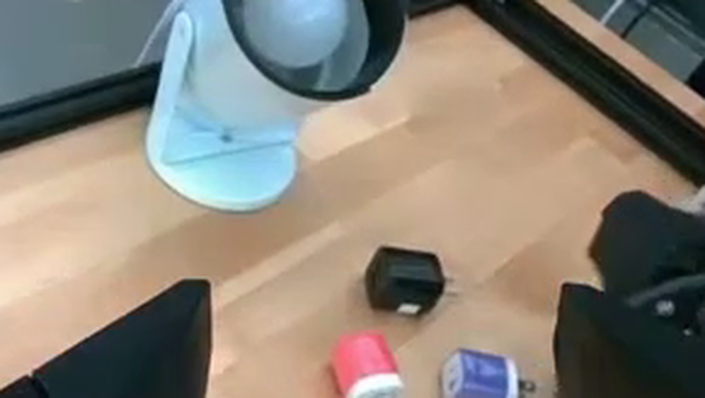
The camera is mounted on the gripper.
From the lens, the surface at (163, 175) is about 50.2 centimeters away.
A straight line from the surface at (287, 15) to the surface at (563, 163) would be 36.7 centimeters long.
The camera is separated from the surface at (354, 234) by 53.9 centimeters.
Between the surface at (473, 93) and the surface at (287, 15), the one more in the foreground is the surface at (287, 15).
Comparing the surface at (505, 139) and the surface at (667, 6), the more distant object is the surface at (667, 6).
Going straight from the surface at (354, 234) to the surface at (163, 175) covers 13.5 centimeters.
